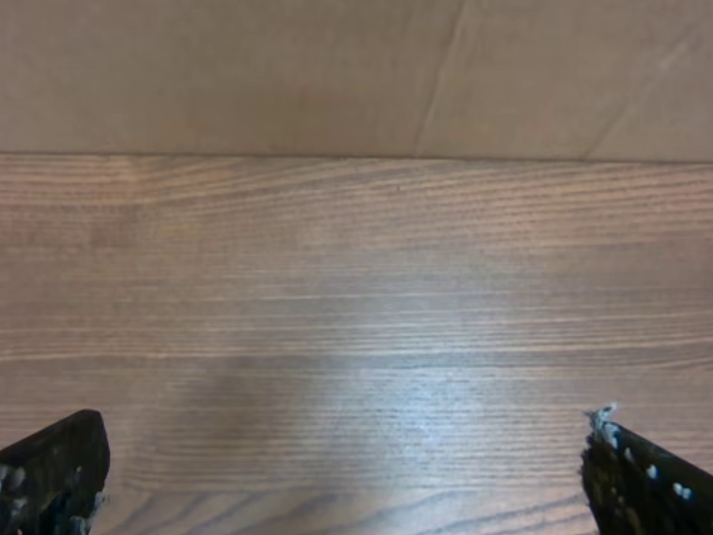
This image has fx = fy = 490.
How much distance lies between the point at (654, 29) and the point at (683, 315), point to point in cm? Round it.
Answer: 21
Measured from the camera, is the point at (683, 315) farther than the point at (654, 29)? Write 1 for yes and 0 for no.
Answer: 1
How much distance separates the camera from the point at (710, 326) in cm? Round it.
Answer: 37
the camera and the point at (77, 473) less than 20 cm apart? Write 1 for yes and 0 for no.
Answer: 1
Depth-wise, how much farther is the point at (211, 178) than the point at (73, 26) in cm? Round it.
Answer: 12
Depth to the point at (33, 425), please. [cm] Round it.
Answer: 33
